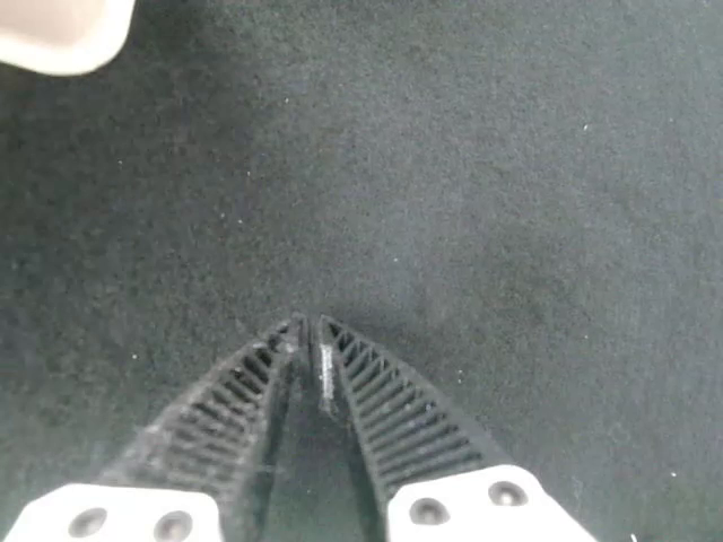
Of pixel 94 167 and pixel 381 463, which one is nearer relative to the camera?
pixel 381 463

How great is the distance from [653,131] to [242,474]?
19.9 cm

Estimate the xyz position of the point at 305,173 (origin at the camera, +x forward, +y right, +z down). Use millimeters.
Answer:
(158, -15, -28)

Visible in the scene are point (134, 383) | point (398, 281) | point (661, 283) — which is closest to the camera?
point (134, 383)

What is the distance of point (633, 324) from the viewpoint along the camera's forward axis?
0.186 m

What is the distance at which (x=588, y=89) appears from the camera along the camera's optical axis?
7.69 inches

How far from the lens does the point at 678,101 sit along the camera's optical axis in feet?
0.684

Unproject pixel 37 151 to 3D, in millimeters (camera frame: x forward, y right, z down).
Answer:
(138, -85, -30)

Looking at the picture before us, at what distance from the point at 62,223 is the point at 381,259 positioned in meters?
0.089

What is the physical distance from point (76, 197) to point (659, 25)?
9.00 inches

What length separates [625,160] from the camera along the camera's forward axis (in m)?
0.196

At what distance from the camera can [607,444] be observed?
176 millimetres

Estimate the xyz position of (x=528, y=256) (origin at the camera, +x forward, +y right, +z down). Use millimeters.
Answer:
(177, 59, -2)

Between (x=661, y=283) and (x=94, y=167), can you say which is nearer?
(x=94, y=167)

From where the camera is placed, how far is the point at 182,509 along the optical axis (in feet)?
0.244

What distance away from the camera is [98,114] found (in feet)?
0.472

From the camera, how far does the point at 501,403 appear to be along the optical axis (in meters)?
0.166

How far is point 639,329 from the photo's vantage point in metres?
0.187

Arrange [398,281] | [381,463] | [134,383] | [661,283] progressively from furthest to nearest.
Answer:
[661,283], [398,281], [134,383], [381,463]

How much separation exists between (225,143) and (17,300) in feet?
0.225

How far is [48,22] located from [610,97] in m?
0.191

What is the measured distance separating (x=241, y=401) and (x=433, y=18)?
0.147 metres

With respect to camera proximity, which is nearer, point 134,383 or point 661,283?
point 134,383
